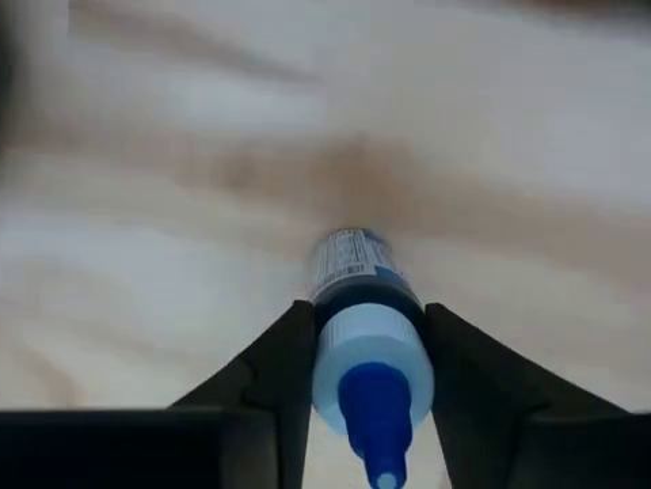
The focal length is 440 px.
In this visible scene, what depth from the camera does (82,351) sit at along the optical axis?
20.6 centimetres

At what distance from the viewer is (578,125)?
6.61 inches

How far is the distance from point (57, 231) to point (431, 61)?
6.79 inches

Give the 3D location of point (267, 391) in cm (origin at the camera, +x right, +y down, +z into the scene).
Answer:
(-0.8, 2.1, 6.3)

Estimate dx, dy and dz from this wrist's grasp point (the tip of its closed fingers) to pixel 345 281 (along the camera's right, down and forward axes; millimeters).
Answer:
(-6, -9, 1)

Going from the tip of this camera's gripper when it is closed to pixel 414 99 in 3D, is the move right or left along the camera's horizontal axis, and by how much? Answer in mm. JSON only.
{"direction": "right", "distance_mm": 23}

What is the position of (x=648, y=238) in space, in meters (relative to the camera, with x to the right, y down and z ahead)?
(0.131, -0.002, 0.176)

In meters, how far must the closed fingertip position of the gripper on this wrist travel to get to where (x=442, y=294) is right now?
0.088

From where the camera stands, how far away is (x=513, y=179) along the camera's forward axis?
0.174 meters

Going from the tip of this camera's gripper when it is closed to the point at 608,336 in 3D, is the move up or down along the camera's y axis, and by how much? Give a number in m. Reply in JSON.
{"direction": "down", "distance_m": 0.021}

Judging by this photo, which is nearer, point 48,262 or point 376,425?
point 376,425

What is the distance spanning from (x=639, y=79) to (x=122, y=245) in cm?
21.7

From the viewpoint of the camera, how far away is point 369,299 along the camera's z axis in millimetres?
102

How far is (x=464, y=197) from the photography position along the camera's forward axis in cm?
17.7

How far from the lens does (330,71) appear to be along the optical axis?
0.169 metres

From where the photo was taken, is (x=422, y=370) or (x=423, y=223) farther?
(x=423, y=223)

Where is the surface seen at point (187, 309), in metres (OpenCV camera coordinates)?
(-0.062, 0.029, 0.197)

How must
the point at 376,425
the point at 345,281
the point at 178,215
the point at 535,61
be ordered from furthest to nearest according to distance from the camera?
the point at 178,215 → the point at 535,61 → the point at 345,281 → the point at 376,425

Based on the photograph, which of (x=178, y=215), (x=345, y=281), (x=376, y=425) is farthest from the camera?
(x=178, y=215)

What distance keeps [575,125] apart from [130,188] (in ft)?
0.594

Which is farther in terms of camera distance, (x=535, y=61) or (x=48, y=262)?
(x=48, y=262)

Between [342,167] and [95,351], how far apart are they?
14.3cm

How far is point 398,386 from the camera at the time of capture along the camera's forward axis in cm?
8.2

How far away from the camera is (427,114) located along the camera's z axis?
171 mm

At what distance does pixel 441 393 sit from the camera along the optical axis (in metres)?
0.087

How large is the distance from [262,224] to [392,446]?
12.6 centimetres

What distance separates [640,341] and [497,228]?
0.082 m
